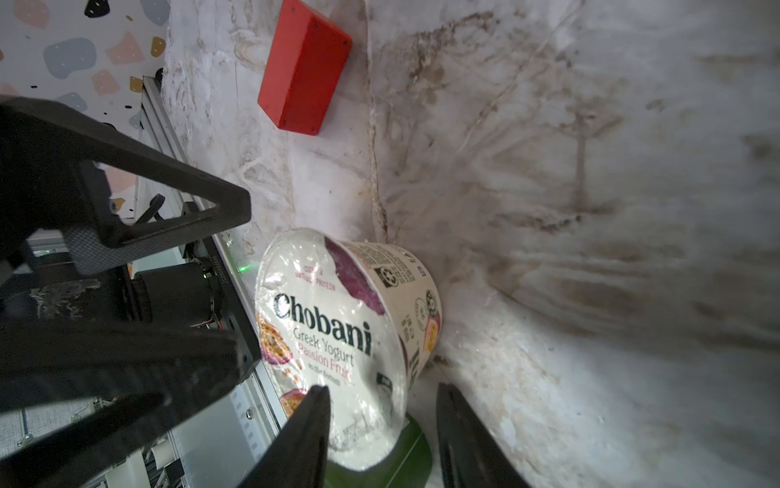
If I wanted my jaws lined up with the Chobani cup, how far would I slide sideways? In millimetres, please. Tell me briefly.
From here, 14 millimeters left.
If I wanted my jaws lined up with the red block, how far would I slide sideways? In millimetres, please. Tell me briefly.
From here, 40 millimeters left.
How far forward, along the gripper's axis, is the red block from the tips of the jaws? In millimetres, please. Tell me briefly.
The red block: 106 millimeters.
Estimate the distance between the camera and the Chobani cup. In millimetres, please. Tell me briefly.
Around 103 millimeters.
